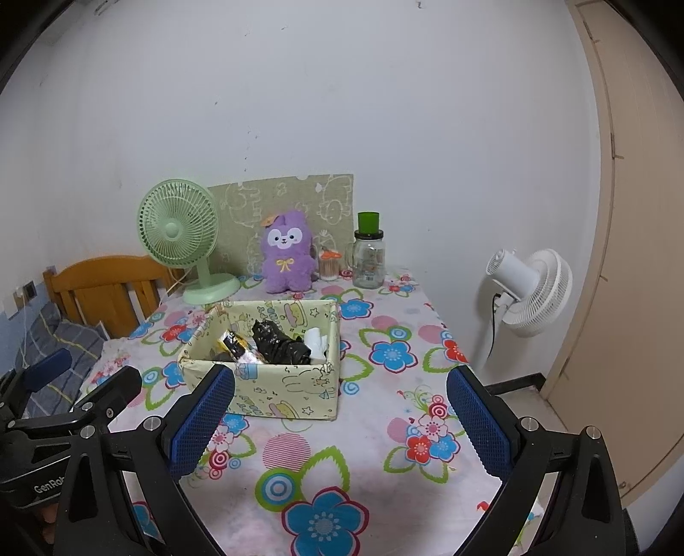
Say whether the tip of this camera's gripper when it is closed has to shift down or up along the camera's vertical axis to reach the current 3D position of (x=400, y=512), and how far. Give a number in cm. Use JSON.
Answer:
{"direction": "down", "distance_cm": 18.6}

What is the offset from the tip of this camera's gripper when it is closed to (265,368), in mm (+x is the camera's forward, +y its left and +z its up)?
(140, 82, -45)

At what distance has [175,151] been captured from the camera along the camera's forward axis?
0.600 metres

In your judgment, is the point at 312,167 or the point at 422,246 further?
the point at 422,246

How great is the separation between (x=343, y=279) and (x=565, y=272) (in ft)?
2.129

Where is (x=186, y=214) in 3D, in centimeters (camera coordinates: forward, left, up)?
(48.5, 33.3, 17.1)

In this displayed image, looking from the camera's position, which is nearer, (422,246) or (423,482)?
(423,482)

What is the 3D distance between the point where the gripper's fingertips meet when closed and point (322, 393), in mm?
177

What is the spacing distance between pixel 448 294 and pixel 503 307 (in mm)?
202

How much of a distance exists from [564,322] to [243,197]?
1.445 metres

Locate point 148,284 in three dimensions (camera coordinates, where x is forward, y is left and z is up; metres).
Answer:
(0.747, 0.674, 0.031)

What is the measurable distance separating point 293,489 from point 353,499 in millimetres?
65

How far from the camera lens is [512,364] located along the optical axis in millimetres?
1048

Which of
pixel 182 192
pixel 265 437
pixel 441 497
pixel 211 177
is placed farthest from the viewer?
pixel 211 177

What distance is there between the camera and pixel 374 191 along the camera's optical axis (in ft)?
2.295

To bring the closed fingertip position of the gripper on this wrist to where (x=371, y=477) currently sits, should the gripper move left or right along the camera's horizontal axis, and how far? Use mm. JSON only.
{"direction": "right", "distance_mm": 33}

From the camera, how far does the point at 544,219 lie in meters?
0.734

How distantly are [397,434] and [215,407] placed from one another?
0.873 feet

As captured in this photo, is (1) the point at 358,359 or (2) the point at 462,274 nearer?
(1) the point at 358,359

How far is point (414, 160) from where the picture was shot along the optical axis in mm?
662

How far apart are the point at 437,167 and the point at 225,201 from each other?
631 mm

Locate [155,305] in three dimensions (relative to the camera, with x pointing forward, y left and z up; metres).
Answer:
(0.782, 0.664, -0.044)

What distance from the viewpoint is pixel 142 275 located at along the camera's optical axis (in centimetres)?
72.7

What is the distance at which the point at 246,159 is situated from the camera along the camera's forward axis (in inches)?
25.21

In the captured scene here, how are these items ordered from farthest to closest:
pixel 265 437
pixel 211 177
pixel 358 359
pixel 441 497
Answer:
pixel 211 177 → pixel 358 359 → pixel 265 437 → pixel 441 497

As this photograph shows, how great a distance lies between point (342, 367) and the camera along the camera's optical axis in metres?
0.408

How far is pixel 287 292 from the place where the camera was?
66.2 centimetres
